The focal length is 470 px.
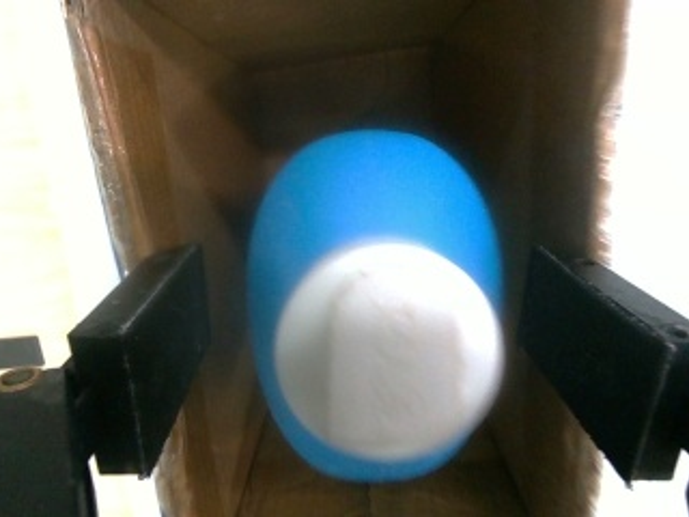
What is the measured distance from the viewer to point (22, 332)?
0.298 metres

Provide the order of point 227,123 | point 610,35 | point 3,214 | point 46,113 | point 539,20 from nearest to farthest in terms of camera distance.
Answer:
1. point 610,35
2. point 539,20
3. point 227,123
4. point 46,113
5. point 3,214

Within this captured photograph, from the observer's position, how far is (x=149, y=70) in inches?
4.27

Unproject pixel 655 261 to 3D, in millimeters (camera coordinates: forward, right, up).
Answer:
(261, 168, -2)

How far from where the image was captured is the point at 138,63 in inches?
4.04

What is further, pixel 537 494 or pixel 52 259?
pixel 52 259

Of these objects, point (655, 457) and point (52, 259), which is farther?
point (52, 259)

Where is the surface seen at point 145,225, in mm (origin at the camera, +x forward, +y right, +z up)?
(85, -37, 6)

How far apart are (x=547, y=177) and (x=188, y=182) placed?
0.092m

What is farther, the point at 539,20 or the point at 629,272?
the point at 629,272

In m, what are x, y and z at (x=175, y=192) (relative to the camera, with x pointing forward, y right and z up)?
(0.112, -0.041, 0.016)

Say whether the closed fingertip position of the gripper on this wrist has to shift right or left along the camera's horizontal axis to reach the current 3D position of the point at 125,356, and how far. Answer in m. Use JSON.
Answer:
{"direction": "left", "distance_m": 0.034}

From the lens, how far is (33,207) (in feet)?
0.908

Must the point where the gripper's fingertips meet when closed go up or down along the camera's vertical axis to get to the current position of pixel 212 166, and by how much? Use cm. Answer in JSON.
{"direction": "up", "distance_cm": 3.7}

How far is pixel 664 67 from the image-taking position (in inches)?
9.43

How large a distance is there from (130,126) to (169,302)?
1.67 inches

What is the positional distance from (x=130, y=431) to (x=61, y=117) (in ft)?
0.831

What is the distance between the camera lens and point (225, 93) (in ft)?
0.572

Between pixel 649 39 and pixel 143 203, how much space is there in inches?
10.16

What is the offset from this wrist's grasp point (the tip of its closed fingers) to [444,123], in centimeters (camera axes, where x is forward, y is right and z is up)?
(10.0, 4.2, 6.8)

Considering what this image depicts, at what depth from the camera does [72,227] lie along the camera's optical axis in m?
0.270

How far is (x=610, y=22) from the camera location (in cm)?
9.0

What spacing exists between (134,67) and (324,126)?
14.8 centimetres

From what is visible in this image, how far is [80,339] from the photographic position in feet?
0.206

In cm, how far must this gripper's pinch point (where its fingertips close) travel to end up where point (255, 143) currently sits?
13.1

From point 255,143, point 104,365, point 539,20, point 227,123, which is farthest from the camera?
point 255,143

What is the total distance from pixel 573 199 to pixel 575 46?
0.114ft
